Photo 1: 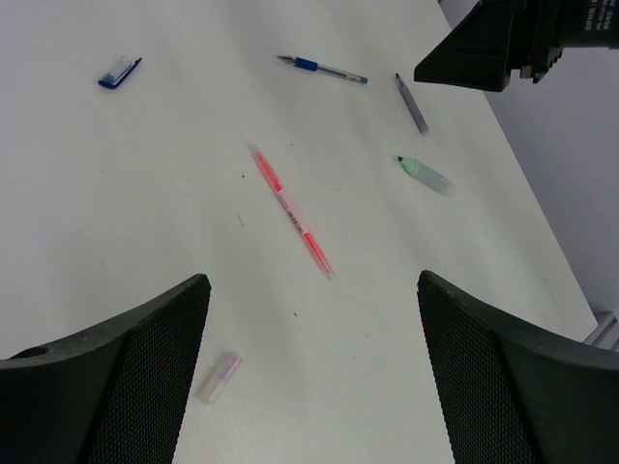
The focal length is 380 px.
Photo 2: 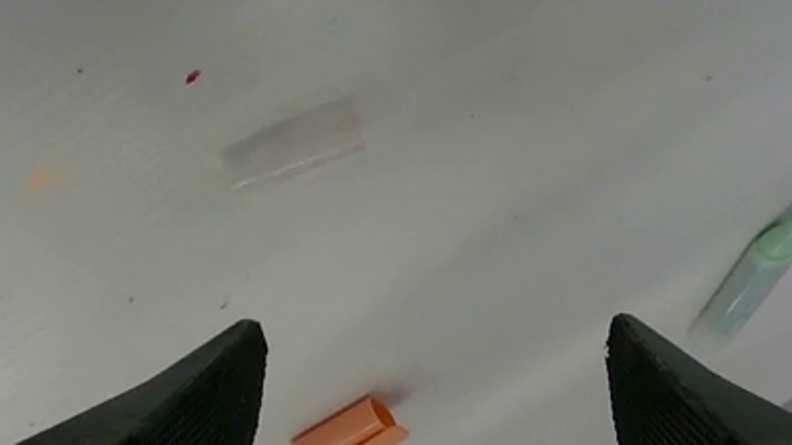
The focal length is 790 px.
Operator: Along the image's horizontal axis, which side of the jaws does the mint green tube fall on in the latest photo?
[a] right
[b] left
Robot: [a] right
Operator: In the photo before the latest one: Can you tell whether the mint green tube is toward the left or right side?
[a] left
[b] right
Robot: [b] right
